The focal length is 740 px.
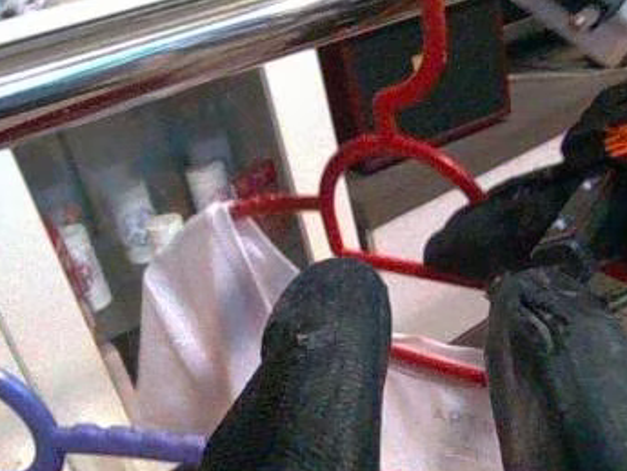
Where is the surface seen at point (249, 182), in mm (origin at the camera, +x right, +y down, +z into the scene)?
(-69, -58, 827)

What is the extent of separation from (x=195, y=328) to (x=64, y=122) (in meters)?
0.143

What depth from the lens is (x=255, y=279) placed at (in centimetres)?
28.7

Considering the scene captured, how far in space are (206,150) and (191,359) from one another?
556 millimetres

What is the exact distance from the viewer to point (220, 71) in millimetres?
190

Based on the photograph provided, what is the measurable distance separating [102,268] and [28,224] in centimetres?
16.3

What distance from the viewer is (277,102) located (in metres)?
0.767

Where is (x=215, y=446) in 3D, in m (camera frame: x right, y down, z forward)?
(-0.009, 0.019, 0.069)

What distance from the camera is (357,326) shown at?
79mm

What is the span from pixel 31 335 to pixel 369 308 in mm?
659

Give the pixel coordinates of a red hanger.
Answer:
(433, 20)

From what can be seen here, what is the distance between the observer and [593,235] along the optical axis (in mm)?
174

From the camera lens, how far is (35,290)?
2.222 feet

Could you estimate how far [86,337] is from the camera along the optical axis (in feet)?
2.347

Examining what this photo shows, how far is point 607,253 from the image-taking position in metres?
0.182

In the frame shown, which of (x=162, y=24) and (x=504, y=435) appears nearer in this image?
(x=504, y=435)

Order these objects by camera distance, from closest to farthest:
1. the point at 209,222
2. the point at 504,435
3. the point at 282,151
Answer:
the point at 504,435 → the point at 209,222 → the point at 282,151

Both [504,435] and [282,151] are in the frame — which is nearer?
[504,435]
